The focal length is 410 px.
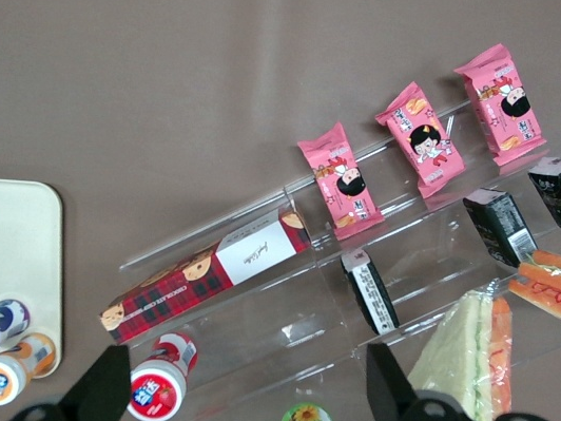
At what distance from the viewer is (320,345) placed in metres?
0.54

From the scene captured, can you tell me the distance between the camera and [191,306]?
42.9 cm

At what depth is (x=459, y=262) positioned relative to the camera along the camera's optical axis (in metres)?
0.53

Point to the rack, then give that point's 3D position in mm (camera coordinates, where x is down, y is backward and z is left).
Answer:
(399, 271), at (80, -529, -154)

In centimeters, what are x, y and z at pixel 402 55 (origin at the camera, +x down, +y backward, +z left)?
(-19.2, -50.0, -15.1)

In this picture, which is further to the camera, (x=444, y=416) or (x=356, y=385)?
(x=356, y=385)

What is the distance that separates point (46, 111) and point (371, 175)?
424mm

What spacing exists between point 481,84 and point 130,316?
45.1cm

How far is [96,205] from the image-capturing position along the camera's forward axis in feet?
1.73

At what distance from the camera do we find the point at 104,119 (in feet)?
1.69

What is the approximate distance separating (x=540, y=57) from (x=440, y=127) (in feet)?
0.60

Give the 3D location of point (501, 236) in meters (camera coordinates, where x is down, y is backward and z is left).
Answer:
(0.025, -0.383, -0.209)

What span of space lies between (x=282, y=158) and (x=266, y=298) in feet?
0.60

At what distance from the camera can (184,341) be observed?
441mm

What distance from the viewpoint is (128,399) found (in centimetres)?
13.5

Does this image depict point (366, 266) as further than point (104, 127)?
No

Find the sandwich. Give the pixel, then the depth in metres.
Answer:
(468,350), 0.333 metres

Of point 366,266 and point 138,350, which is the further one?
point 138,350

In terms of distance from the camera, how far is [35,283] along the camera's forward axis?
54.0 cm
